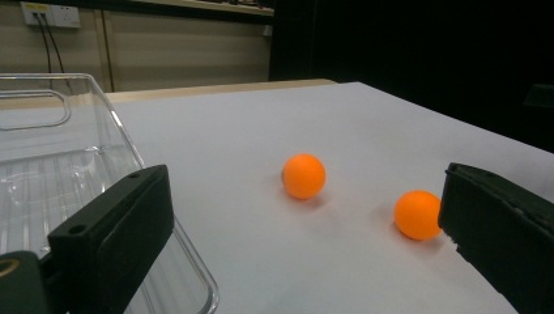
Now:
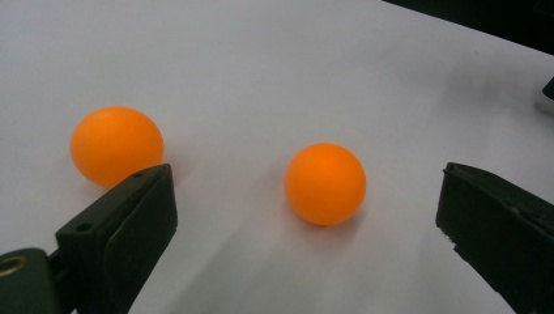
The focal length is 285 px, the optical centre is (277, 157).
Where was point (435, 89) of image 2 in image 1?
hidden
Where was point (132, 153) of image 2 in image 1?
[313, 178]
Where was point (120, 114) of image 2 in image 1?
[308, 158]
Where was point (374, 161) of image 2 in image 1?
hidden
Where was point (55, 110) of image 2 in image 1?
[247, 156]
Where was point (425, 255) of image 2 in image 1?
hidden
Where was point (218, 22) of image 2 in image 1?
[329, 119]
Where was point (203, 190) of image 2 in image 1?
[338, 210]
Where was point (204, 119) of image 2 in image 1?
[332, 174]
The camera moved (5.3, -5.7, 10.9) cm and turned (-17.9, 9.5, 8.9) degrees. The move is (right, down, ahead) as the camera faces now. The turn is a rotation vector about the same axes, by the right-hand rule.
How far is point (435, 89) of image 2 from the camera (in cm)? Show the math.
In image 1: hidden, so can't triangulate
Depth by eye ≈ 26.6 cm
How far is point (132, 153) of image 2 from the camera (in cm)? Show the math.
In image 1: (313, 178)
Lens distortion: small
Without the rotation = (313, 178) rotated by (17.9, -9.5, -8.9) degrees = (261, 86)
Parallax in x = 261 − 132 = 129 px
Pixels from centre = 261 − 277 = -16 px
Depth = (focal length × move right − pixels from centre × move ahead) ÷ parallax = (285 × 5.3 − (-16) × 10.9) ÷ 129 = (1510.5 − (-174.4)) ÷ 129 = 1684.9 ÷ 129 = 13.1 cm
